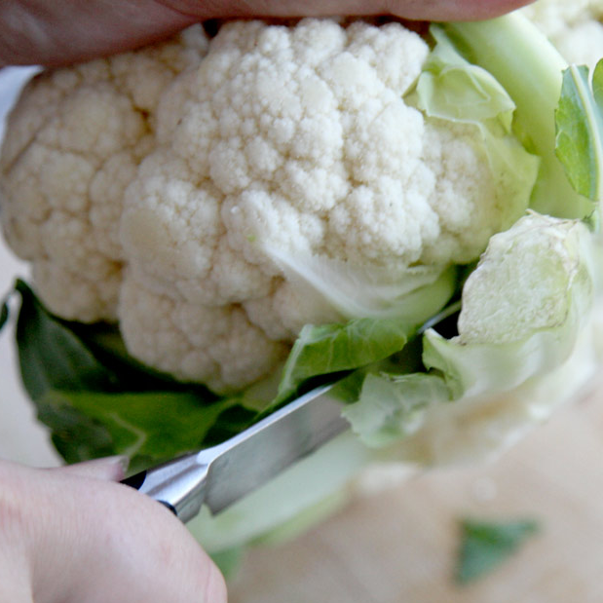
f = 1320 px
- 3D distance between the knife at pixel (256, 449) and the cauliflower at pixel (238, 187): 6.8 centimeters
